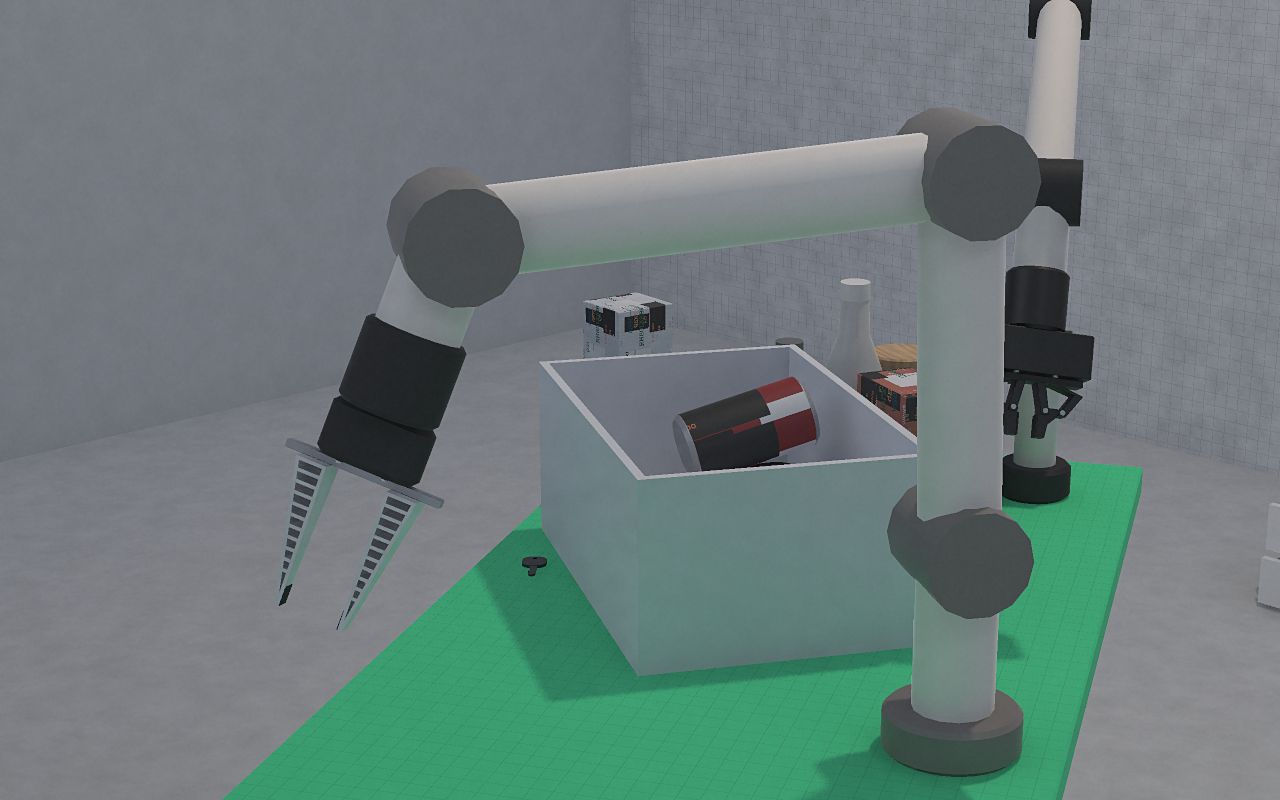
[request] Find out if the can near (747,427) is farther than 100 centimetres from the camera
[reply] Yes
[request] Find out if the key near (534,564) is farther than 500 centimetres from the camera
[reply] No
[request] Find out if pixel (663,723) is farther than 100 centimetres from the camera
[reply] Yes
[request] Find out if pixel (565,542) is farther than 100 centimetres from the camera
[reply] Yes
